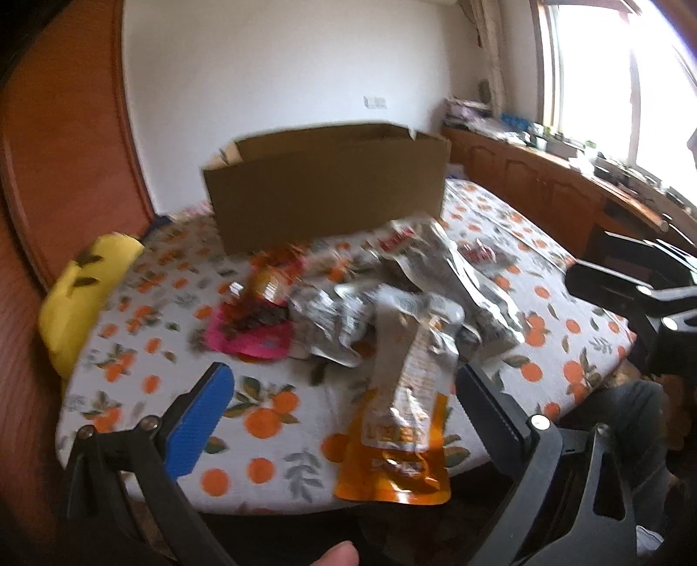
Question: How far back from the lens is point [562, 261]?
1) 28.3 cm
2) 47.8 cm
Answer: 1)

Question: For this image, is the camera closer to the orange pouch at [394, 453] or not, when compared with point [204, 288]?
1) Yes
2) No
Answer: 1)

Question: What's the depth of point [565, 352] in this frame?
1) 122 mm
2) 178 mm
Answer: 2)

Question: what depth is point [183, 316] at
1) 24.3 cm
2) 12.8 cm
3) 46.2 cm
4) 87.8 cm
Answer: 1)

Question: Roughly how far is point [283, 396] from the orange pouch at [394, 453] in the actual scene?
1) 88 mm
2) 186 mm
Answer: 1)

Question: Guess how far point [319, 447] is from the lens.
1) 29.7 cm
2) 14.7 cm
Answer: 2)

